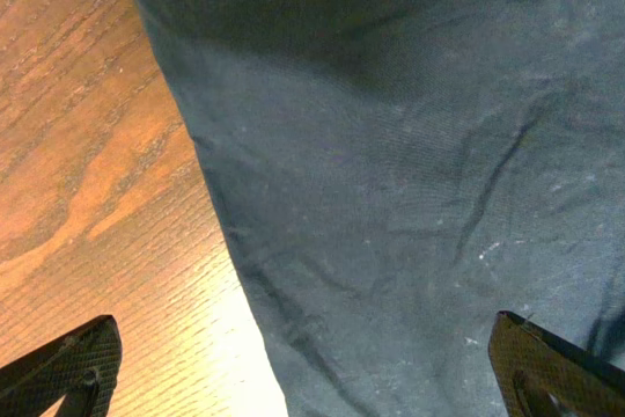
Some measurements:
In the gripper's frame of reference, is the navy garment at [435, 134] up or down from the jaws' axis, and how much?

Up: 3.1 centimeters.

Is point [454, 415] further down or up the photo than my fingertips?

Down.

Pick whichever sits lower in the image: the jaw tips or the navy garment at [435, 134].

The jaw tips.

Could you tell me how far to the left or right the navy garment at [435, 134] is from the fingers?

Right: 5.9 centimeters.

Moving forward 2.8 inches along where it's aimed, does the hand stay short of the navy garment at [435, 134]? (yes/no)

Yes.

